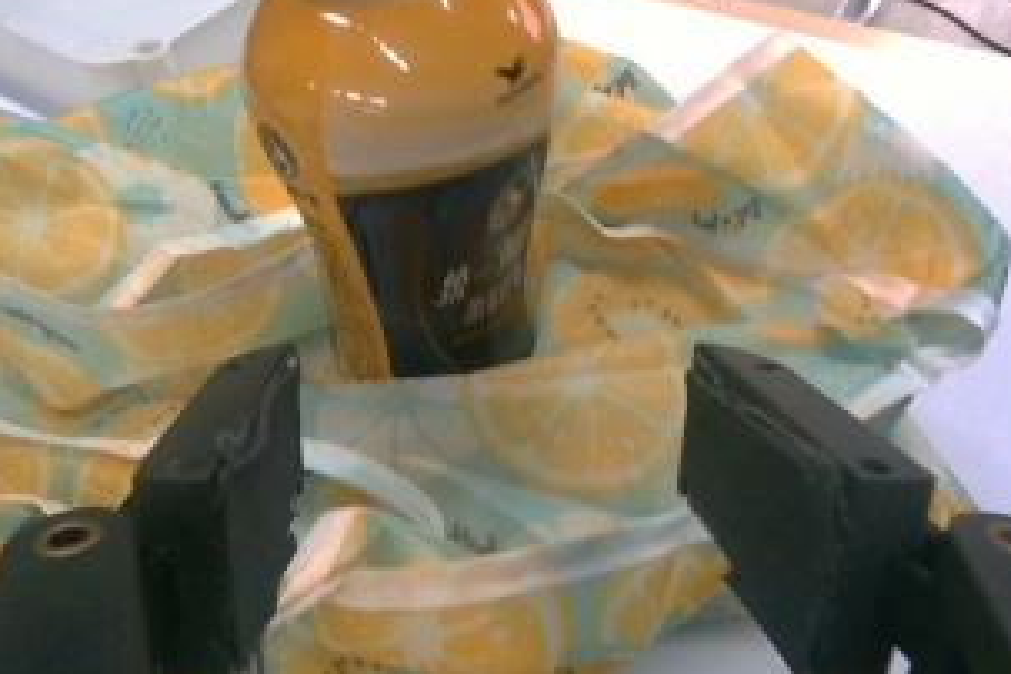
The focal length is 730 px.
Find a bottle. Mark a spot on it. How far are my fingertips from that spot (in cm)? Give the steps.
Where the fingertips would meet: at (489, 398), depth ≈ 11.2 cm
Bottle: at (402, 45), depth ≈ 11.7 cm
Forward = object depth − fingertip depth = 11.7 − 11.2 = 0.5 cm
Right of the fingertips ≈ -1.4 cm
Down from the fingertips ≈ -5.7 cm
Distance = √(forward² + right² + down²) = √(0.5² + (-1.4)² + (-5.7)²) = 5.9 cm
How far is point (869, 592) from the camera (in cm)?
7.1
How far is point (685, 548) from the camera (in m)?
0.155
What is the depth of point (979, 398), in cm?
22.3
